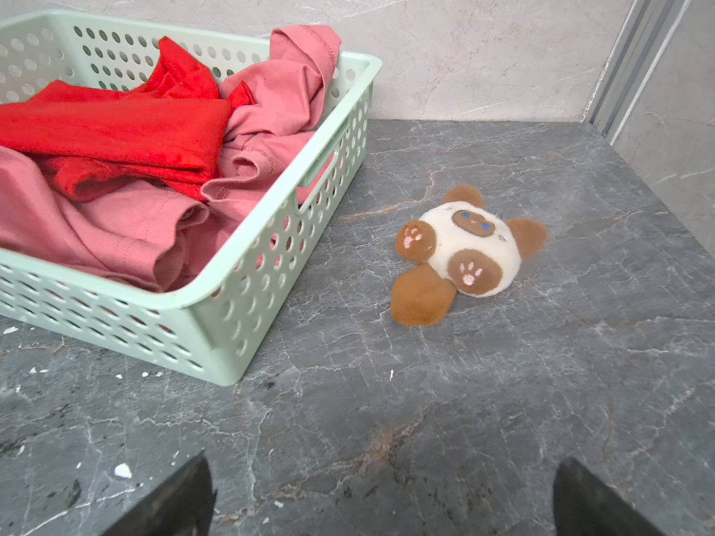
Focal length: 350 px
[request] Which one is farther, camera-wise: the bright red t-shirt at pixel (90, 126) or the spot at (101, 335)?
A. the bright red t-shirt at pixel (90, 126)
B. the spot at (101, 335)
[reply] A.
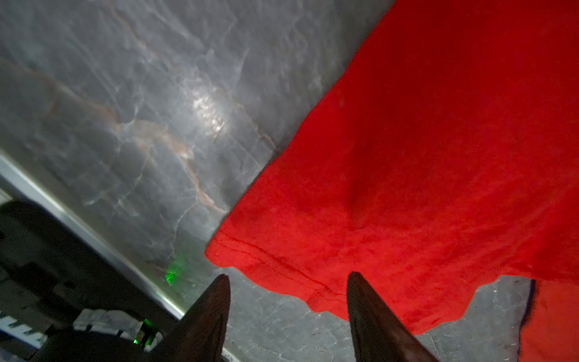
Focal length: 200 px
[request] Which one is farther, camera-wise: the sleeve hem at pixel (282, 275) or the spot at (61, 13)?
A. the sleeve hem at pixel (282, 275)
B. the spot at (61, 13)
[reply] A.
